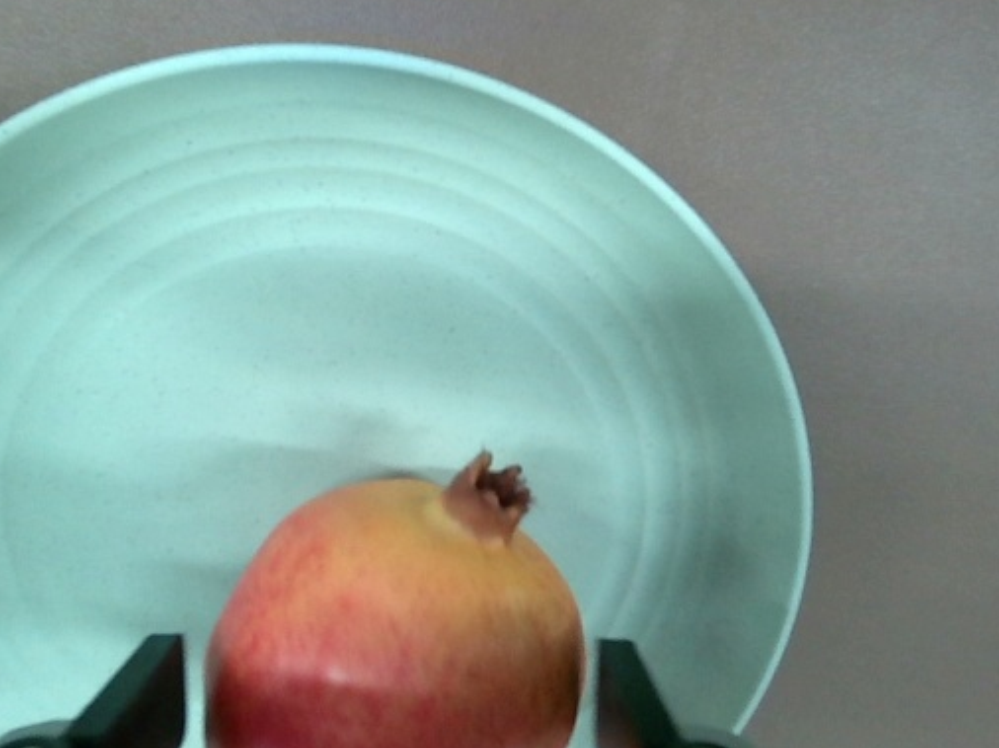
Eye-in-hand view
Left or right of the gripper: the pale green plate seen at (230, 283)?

left

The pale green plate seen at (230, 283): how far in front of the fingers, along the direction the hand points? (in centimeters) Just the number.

1.7

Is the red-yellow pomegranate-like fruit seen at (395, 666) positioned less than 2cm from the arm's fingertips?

No.

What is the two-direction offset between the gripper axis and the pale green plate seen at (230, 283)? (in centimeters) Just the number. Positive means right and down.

[-3.8, -8.1]

